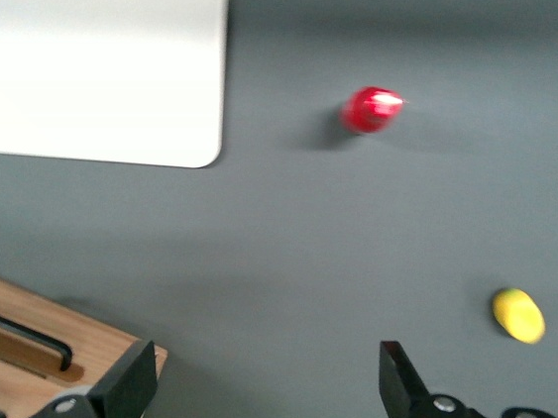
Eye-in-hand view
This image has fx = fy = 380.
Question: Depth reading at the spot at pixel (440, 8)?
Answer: roughly 525 millimetres

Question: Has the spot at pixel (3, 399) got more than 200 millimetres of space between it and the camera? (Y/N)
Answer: Y

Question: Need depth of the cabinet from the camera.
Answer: roughly 492 millimetres

